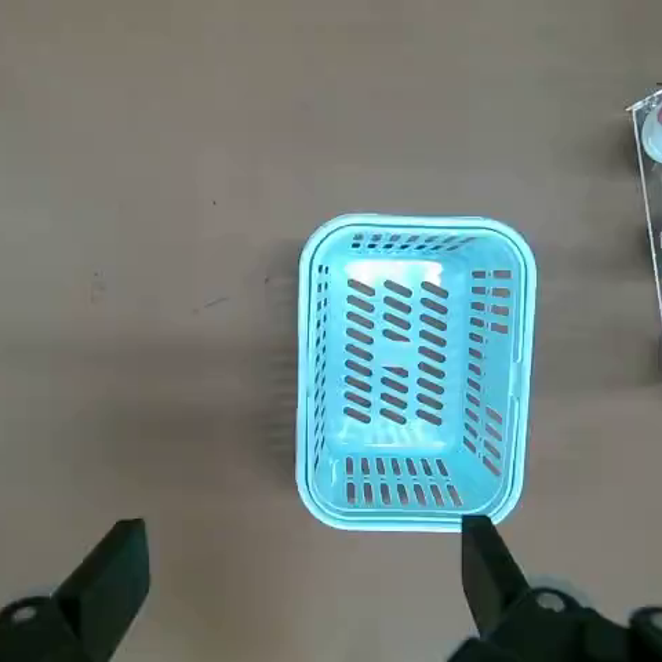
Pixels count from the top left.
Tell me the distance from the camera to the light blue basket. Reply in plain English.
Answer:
Along the camera's viewing axis, the light blue basket is 23.6 inches out.
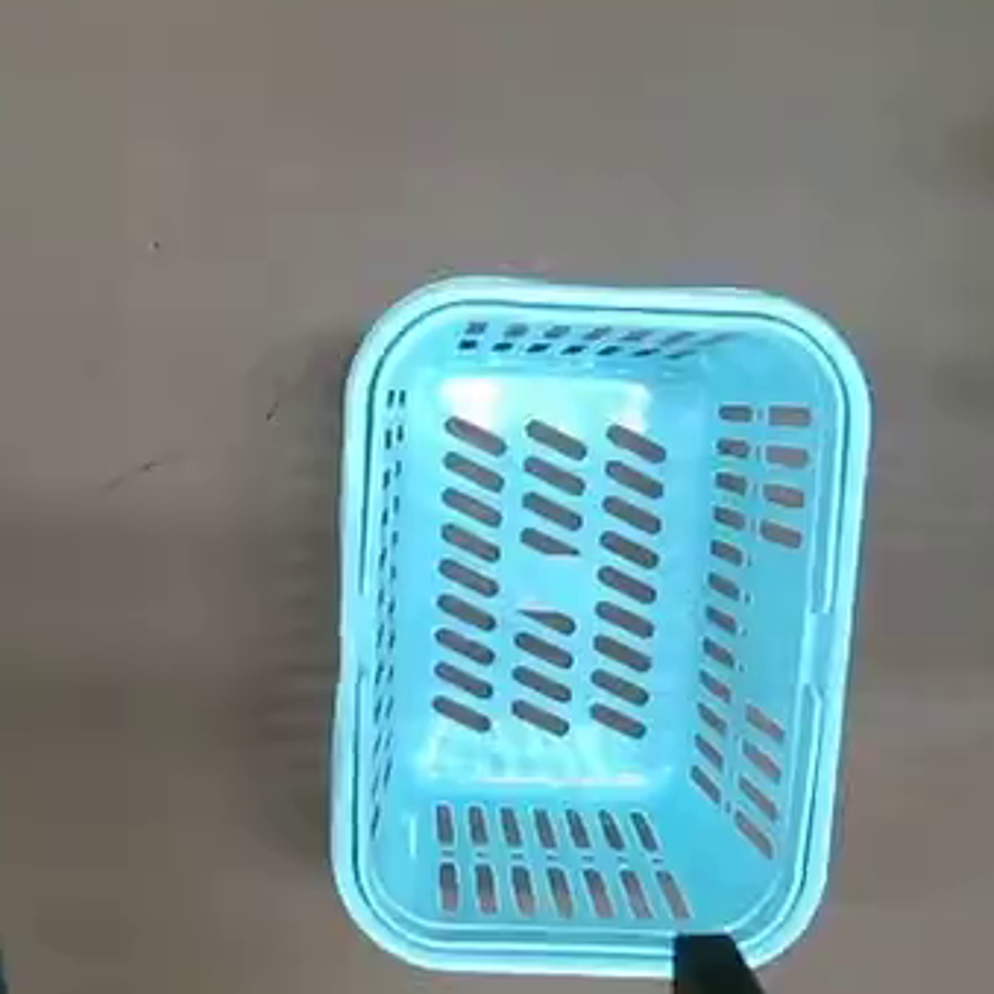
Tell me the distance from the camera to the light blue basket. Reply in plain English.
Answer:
Along the camera's viewing axis, the light blue basket is 22.9 inches out.
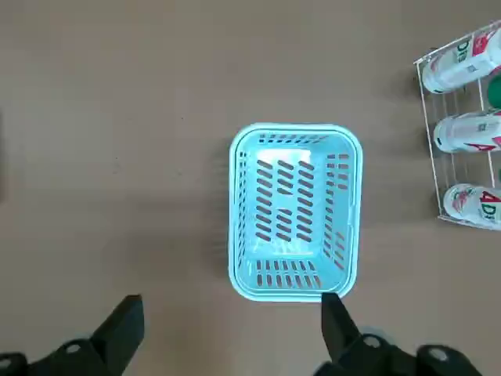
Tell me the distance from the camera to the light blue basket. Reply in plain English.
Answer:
Along the camera's viewing axis, the light blue basket is 23.7 inches out.
